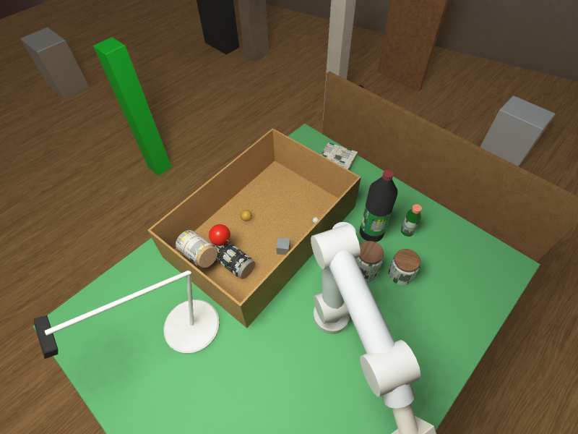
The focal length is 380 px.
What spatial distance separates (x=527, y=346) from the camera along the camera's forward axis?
2.022 meters

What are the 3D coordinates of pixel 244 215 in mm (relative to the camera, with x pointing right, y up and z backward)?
(-160, 4, -1384)

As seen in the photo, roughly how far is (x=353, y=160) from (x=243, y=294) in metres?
0.708

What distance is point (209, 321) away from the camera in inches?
46.42

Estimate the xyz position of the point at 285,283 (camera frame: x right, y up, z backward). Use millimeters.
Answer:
(-11, -220, -1261)

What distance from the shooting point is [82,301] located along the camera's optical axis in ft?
4.080

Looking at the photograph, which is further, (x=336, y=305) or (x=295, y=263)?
(x=295, y=263)

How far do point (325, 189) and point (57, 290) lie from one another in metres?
1.773

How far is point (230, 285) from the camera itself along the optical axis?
1.265m

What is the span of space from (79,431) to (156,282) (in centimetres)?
111.7

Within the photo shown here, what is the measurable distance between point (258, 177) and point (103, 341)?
2.590 feet

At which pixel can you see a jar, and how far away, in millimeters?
(235, 260), 1234 millimeters

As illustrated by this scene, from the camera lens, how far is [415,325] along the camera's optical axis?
1.180 m

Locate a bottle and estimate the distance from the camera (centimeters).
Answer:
(411, 220), 129.6 centimeters

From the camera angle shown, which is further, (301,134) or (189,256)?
(301,134)

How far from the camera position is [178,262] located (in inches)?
47.35

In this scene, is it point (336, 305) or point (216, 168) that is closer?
point (336, 305)

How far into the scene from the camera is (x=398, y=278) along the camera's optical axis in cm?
122.6

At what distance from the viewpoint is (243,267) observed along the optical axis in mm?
1223
